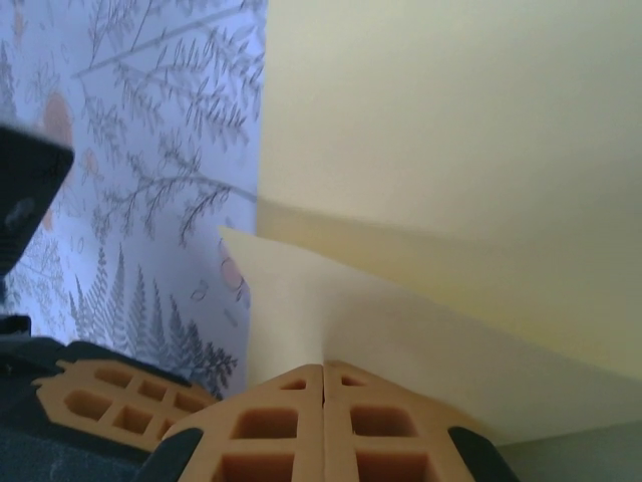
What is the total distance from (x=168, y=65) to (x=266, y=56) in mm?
47

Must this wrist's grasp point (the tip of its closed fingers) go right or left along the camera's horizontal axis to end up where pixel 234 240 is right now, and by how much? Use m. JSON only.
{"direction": "left", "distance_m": 0.026}

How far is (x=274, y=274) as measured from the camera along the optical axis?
10.3 centimetres

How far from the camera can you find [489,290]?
6.8cm

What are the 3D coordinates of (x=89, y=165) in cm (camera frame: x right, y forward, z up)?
(-10.6, 17.9, 3.4)

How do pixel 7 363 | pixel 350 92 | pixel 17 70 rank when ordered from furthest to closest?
pixel 17 70 → pixel 7 363 → pixel 350 92

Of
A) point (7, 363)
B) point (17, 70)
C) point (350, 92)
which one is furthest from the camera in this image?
point (17, 70)

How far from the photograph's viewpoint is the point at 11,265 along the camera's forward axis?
0.371 ft

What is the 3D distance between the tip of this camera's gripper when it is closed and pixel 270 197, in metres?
0.048

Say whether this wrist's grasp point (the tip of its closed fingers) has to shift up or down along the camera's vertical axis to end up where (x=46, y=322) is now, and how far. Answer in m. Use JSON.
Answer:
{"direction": "down", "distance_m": 0.022}

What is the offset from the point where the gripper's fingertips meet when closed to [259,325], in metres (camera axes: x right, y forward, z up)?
(-0.018, 0.018, 0.010)

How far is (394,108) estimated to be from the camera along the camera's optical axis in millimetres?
75

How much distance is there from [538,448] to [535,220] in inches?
1.54

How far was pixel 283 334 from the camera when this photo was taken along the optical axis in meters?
0.104

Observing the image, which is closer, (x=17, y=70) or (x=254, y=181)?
(x=254, y=181)

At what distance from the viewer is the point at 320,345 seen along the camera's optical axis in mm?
96

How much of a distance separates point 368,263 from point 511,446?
0.042m

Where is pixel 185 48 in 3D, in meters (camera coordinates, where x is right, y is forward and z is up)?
(-0.041, 0.117, 0.057)

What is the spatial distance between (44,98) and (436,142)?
22.6 cm

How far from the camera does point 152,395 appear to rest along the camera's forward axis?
4.74 inches

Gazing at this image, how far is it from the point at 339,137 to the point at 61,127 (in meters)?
0.179

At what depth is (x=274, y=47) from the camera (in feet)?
0.305

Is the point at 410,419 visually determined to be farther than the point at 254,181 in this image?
No

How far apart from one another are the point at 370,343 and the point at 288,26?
0.073 meters

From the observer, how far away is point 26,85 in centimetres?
22.7

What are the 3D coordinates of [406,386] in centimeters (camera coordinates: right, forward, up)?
(1.7, 8.0, -3.0)

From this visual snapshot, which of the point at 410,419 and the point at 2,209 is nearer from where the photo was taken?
the point at 410,419
